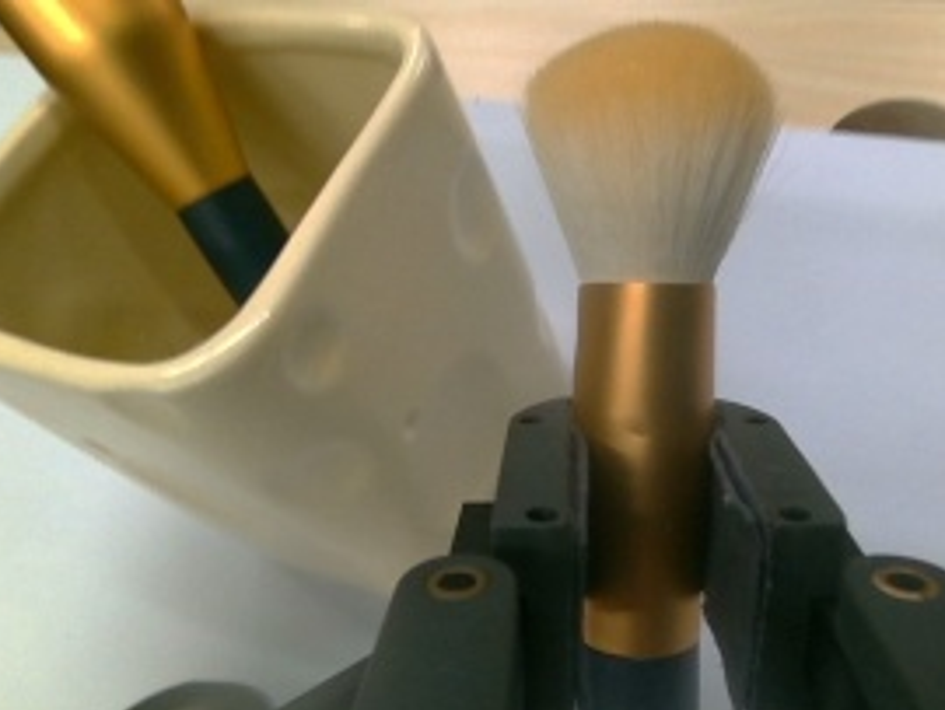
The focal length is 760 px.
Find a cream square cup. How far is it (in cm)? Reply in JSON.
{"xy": [309, 410], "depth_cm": 11.6}
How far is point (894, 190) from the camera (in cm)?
22.3
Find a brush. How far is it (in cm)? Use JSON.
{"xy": [113, 50], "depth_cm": 13.1}
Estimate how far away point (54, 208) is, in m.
0.146
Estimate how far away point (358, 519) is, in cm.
14.3
